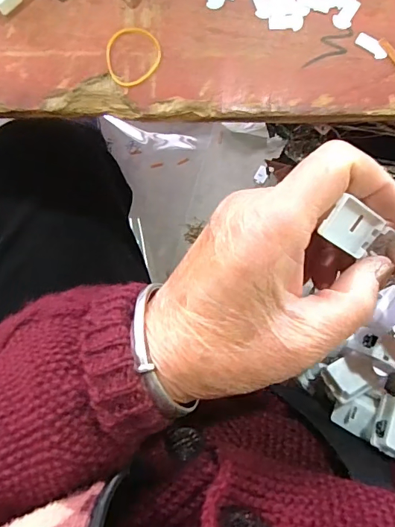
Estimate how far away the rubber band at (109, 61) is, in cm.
22.6
